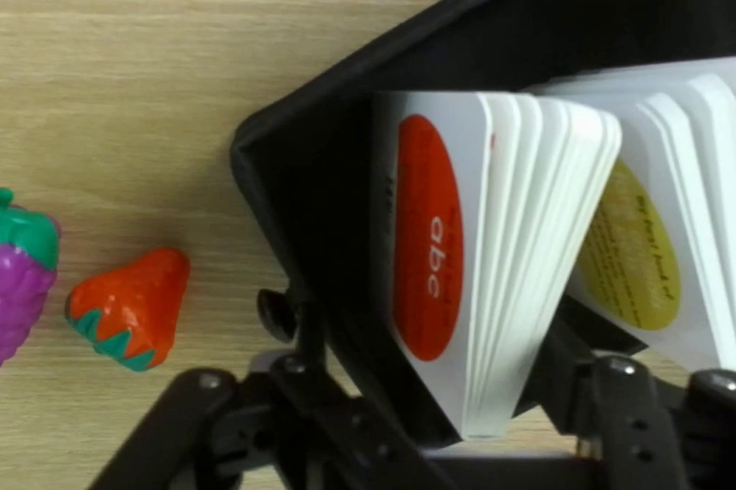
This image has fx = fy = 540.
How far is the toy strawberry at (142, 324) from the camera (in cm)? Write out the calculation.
Actual span: about 4.2 cm
Edges: (118, 268), (159, 363)
Span in the image = sqrt((159 - 118)^2 + (363 - 268)^2) = 103 px
Distance = focal length * actual span / span in the image = 540 * 4.2 / 103 = 22.0 cm
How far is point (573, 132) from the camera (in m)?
0.13
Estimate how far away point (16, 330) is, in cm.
21.3
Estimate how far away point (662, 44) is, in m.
0.21
